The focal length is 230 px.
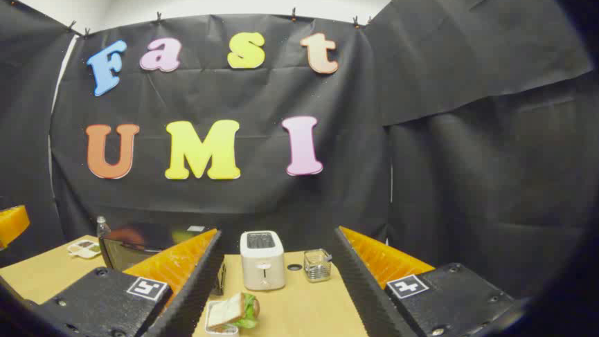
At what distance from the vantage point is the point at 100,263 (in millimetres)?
509

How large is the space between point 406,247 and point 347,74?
3.467ft

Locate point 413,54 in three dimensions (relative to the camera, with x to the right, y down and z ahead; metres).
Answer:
(0.559, -0.571, 0.811)

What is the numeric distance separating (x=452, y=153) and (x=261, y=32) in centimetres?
120.4

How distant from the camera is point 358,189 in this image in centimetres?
110.2

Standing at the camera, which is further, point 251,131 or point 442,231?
point 251,131

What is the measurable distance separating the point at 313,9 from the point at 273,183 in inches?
51.50

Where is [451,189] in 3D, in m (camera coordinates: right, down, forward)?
(0.593, 0.108, 0.715)

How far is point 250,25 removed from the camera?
1.028 metres

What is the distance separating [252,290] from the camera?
620mm

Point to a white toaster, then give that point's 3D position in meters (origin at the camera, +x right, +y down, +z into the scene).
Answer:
(262, 261), at (-0.099, 0.317, 0.608)

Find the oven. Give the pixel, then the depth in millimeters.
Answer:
(135, 245), 469 millimeters

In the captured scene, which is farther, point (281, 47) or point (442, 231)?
point (281, 47)

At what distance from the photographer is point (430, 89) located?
0.770 metres

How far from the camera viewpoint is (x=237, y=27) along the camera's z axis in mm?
1011

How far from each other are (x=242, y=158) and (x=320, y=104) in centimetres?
50.5

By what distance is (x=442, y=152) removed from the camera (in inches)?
29.89

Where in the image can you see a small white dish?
[223,335]

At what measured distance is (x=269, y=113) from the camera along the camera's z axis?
1.056 m

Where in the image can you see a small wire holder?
(317, 264)
